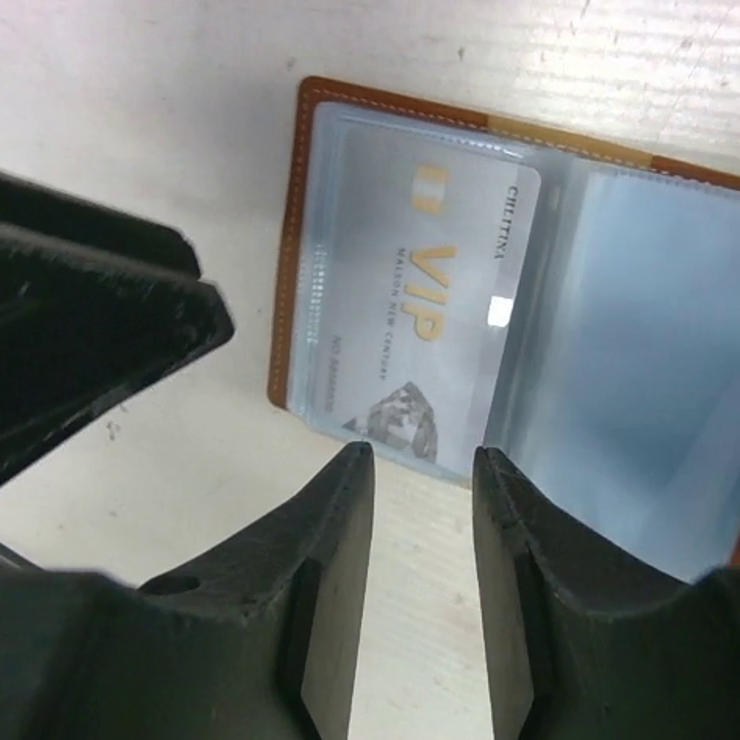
Measured at the fingertips, my distance to the card holder seen at [593, 305] is 0.058 meters.
The credit card seen at [432, 210] sits 0.177 meters from the camera.
Taken left-right from the claw, the credit card seen at [432, 210] is located 0.003 meters to the right.
